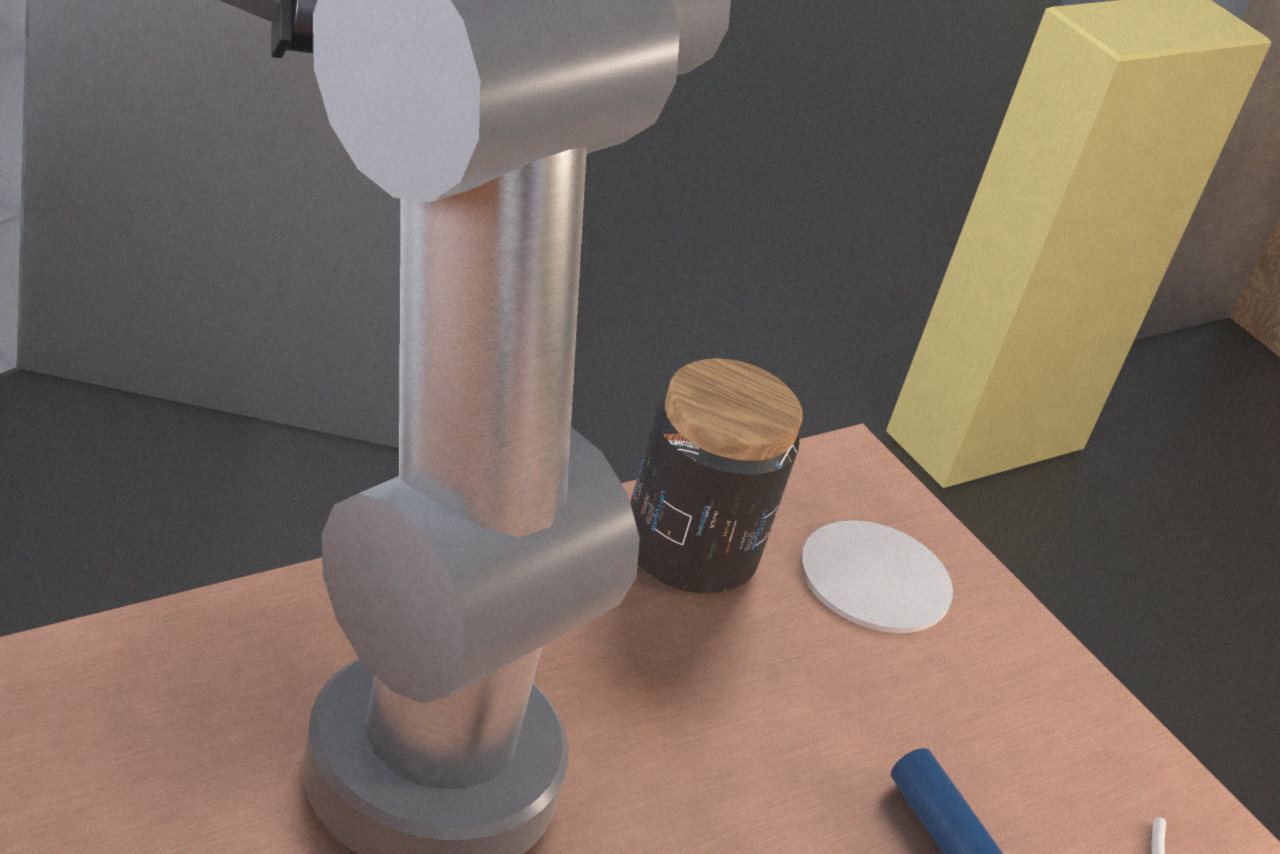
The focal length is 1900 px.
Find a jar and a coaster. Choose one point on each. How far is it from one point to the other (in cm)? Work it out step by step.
Jar: at (714, 474), depth ≈ 101.3 cm
Coaster: at (876, 576), depth ≈ 111.1 cm
Offset in the image plane ≈ 11.7 cm
Depth offset = 111.1 − 101.3 = 9.8 cm
Straight-line distance = √(offset in the image plane² + depth offset²) = √(11.7² + 9.8²) = 15.3 cm
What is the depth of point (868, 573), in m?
1.112
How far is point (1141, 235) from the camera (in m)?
2.178
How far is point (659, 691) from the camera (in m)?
1.004
